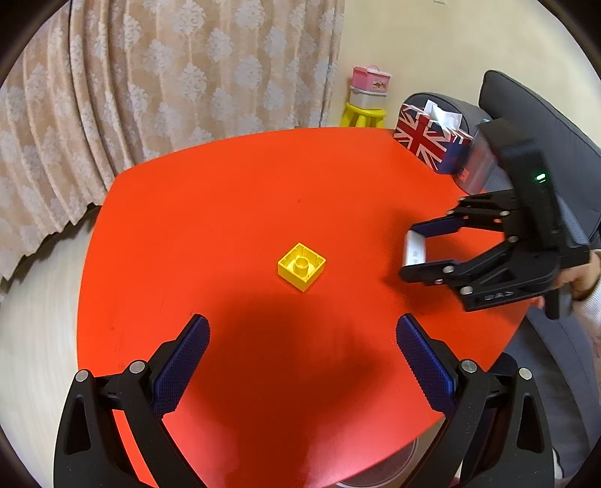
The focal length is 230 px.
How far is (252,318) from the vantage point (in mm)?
194

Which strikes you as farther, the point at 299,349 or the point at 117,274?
the point at 117,274

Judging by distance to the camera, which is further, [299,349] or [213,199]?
[213,199]

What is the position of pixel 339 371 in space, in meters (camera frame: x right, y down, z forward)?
(0.029, 0.096, 0.170)

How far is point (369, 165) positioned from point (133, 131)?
98.3 centimetres

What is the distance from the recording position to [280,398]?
0.153 meters

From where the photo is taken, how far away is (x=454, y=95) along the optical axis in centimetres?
89.8

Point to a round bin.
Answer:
[379,473]

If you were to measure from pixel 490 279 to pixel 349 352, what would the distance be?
12.7 centimetres

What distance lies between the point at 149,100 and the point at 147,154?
257mm

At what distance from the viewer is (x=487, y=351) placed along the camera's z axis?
0.589 feet

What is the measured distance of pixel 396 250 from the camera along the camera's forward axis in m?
0.257

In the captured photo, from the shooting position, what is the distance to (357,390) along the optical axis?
0.526 feet

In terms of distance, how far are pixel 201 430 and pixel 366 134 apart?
588 millimetres

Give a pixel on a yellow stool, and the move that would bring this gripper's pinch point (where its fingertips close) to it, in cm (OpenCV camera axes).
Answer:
(363,114), offset (38.8, -94.9, 114.2)

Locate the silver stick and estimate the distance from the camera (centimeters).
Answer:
[414,248], 20.8 centimeters

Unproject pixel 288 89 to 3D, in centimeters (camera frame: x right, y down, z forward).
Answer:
(-8.0, -86.5, 98.9)

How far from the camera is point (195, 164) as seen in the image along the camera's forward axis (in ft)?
1.117

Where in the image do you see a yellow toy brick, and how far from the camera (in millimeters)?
(301,266), 207 millimeters

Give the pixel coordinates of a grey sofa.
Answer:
(533, 123)

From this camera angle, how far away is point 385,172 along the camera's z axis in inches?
14.49

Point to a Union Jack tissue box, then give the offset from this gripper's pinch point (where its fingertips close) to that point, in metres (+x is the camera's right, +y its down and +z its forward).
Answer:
(430, 142), offset (0.264, -0.267, 0.255)

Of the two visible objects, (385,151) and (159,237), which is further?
(385,151)
